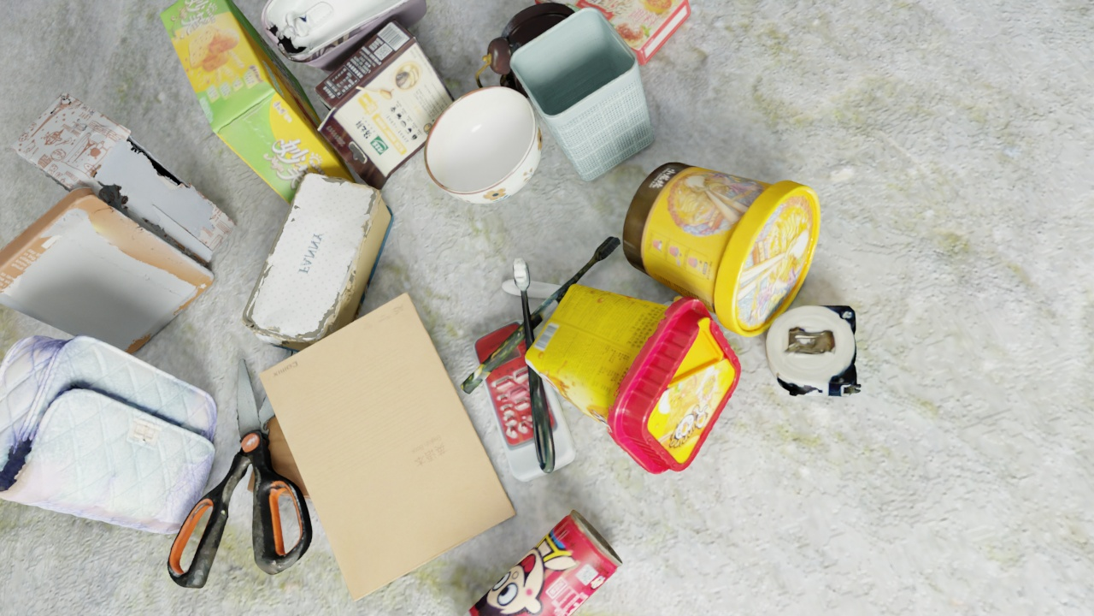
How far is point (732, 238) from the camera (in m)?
0.550
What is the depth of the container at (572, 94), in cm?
69.9
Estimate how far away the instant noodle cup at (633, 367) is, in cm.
59.1
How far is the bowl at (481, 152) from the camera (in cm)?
74.0
